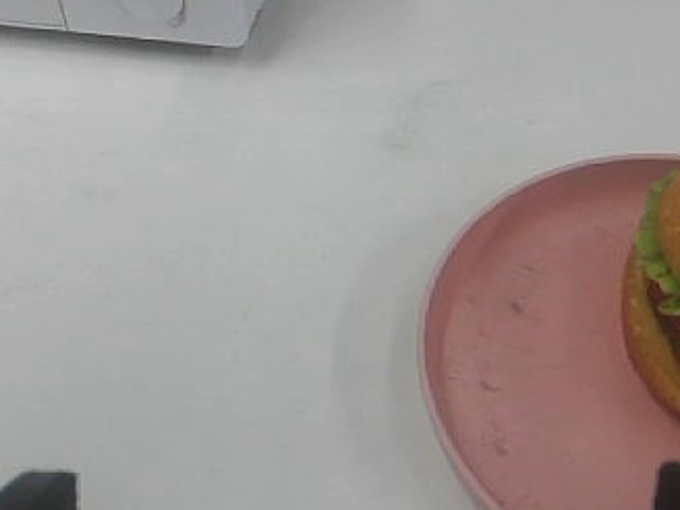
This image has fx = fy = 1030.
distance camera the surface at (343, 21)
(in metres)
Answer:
0.558 m
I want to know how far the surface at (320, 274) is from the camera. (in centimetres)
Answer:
45.1 cm
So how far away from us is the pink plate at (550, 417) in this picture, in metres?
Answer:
0.399 m
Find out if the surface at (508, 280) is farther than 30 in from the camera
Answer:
no
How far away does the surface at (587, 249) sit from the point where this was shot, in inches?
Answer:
17.8 in
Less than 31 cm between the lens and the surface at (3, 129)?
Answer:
no
